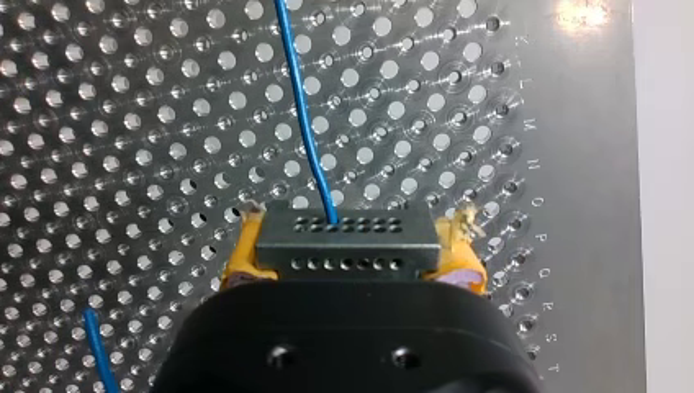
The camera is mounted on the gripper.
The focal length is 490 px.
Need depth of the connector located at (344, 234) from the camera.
119 millimeters
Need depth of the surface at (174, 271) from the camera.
290 millimeters
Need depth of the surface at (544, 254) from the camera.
263 millimeters
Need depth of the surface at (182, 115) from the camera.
263 millimeters
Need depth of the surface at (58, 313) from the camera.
309 millimeters
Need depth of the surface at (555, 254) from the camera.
262 millimeters
